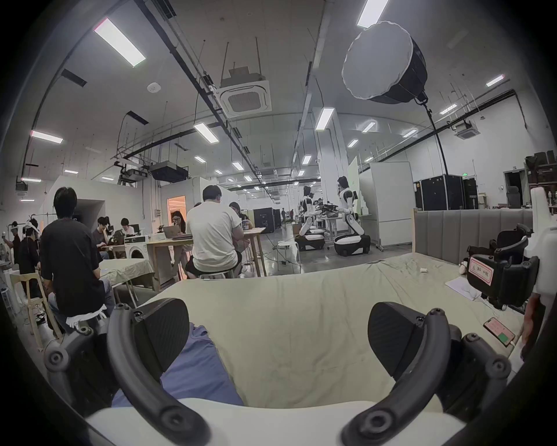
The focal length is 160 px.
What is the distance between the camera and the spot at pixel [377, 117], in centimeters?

Looks like 584.4 cm.

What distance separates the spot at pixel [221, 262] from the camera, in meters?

Roughly 1.451 m from the viewpoint.

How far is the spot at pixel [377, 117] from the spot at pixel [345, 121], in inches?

That's roughly 72.0 in.

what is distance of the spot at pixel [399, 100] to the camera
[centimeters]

Estimated at 83.9 cm.

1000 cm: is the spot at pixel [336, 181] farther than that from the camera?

no

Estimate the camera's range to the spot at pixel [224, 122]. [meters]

4.110 m.

